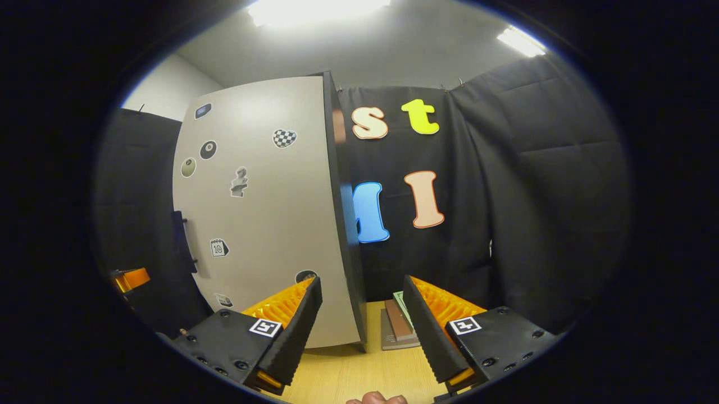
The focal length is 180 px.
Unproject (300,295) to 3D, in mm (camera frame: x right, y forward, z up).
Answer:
(-43, 110, -73)

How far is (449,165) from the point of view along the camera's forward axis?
0.834m

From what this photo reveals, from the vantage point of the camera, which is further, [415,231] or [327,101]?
[415,231]

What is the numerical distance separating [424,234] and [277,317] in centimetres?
83.8

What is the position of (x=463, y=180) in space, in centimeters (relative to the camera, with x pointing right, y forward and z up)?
(51.0, 78.6, 14.4)

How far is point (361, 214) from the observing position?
2.697 ft

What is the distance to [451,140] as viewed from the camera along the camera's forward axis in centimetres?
83.3

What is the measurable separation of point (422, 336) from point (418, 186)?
822mm

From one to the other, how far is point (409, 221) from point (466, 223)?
0.958 feet

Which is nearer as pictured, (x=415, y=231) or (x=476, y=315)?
(x=476, y=315)

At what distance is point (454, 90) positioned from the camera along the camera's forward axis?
809 millimetres

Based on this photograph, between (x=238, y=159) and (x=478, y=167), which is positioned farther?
(x=478, y=167)

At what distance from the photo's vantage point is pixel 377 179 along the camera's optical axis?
841mm

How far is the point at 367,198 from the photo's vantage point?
829 millimetres

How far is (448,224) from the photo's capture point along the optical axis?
2.684 feet

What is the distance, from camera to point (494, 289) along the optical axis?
0.621 metres

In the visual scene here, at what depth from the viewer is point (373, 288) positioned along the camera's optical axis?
32.30 inches

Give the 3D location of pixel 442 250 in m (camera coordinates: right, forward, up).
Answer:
(0.413, 0.820, -0.253)

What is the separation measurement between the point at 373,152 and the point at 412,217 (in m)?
0.408

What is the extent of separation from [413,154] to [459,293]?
0.889 metres

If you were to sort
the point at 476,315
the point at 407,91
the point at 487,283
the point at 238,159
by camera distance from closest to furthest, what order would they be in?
the point at 476,315 → the point at 238,159 → the point at 487,283 → the point at 407,91

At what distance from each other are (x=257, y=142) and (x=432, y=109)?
1005mm

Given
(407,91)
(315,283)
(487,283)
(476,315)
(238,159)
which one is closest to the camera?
(476,315)
